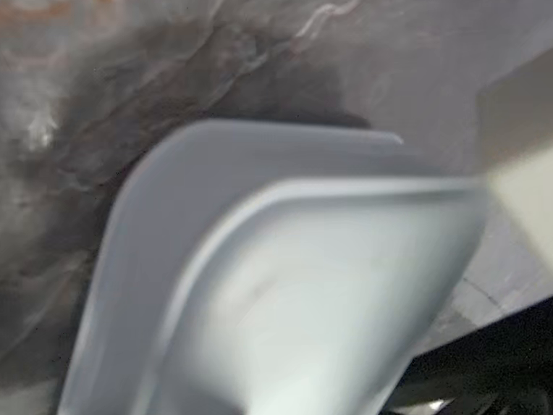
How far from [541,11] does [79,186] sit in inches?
5.69

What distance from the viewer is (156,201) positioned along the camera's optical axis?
8.4 centimetres

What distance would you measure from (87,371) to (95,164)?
0.134 ft

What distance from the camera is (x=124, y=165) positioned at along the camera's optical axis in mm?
86

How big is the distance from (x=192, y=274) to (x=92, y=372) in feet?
0.11

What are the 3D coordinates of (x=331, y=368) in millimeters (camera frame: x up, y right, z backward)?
(-34, 11, -119)

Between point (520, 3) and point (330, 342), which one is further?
point (520, 3)

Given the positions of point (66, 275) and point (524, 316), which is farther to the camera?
point (524, 316)

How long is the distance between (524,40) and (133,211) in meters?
0.13

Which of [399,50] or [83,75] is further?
[399,50]

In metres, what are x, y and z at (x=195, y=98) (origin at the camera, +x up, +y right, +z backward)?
(0.019, -0.015, -0.090)

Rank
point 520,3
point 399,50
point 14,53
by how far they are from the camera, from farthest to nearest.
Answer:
1. point 520,3
2. point 399,50
3. point 14,53

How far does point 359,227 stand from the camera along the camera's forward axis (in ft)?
0.33

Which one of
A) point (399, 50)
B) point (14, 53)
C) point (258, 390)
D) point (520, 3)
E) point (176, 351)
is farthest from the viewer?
point (520, 3)

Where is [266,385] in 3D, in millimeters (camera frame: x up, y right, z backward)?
(-34, -3, -104)

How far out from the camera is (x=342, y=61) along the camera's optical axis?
0.11 m

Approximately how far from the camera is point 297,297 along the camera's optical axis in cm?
9.7

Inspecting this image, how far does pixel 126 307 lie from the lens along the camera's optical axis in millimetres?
85

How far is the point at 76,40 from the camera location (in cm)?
6.7

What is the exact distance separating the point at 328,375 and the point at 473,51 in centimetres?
9.0

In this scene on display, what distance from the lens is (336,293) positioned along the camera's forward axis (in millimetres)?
105

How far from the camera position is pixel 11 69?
0.205ft

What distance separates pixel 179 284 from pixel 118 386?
2.5 cm
